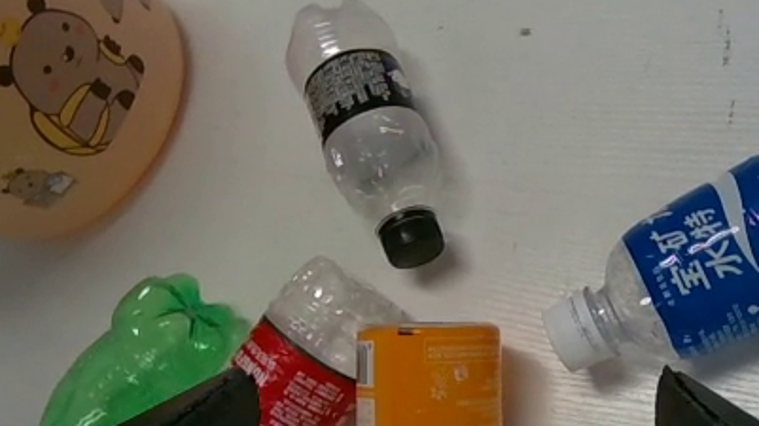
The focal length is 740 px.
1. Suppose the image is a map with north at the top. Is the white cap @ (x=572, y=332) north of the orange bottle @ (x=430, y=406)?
yes
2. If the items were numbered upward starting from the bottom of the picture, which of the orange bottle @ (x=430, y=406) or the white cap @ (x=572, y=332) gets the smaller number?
the orange bottle
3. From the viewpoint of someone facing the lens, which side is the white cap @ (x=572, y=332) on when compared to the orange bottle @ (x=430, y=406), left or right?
left
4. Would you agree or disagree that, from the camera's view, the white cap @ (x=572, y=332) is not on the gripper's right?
disagree
